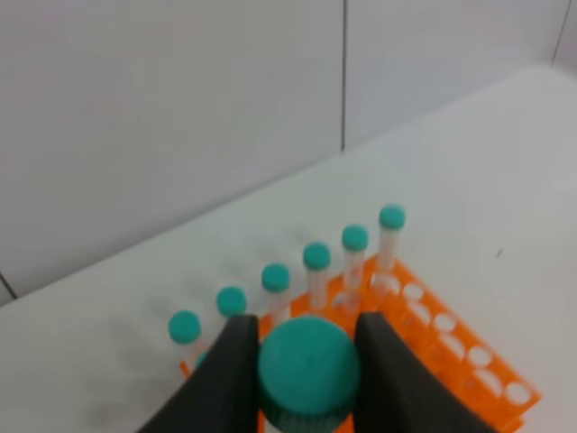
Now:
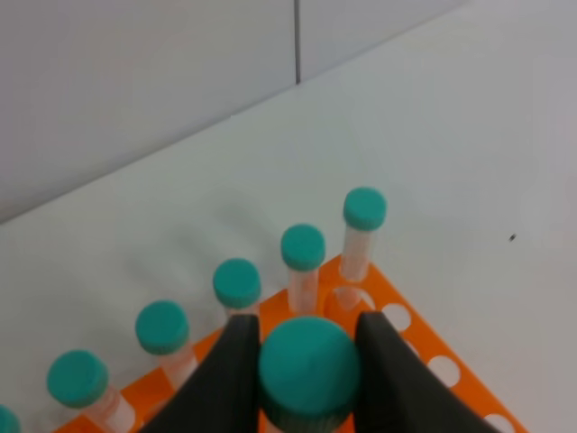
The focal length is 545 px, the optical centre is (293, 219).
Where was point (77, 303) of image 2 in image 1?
[216, 308]
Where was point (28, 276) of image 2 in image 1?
[182, 291]
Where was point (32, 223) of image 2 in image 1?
[182, 256]
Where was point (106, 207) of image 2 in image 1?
[230, 247]
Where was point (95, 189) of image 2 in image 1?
[222, 235]
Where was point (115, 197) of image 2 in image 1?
[236, 240]
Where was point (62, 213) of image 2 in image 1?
[201, 250]
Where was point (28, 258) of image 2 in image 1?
[181, 279]
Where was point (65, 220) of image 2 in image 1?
[203, 255]
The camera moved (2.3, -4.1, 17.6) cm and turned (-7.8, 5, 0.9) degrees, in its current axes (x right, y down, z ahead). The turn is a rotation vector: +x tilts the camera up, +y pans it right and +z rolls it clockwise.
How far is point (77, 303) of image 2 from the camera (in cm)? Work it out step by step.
Same point in image 1: (216, 308)
Lens distortion: small
Without the rotation = (216, 308) rotated by (7.8, -5, -0.9) degrees = (169, 235)
Parallax in x = 169 - 77 = 92 px
Pixels from centre = 169 - 293 = -124 px
Depth = (focal length * move right - pixels from centre * move ahead) / parallax = (545 * 2.3 - (-124) * 17.6) / 92 = (1253.5 - (-2182.4)) / 92 = 3435.9 / 92 = 37.3 cm
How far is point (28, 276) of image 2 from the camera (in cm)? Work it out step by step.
Same point in image 1: (182, 291)
Lens distortion: small
Without the rotation = (182, 291) rotated by (7.8, -5, -0.9) degrees = (133, 219)
Parallax in x = 133 - 28 = 105 px
Pixels from centre = 133 - 293 = -160 px
Depth = (focal length * move right - pixels from centre * move ahead) / parallax = (545 * 2.3 - (-160) * 17.6) / 105 = (1253.5 - (-2816)) / 105 = 4069.5 / 105 = 38.8 cm
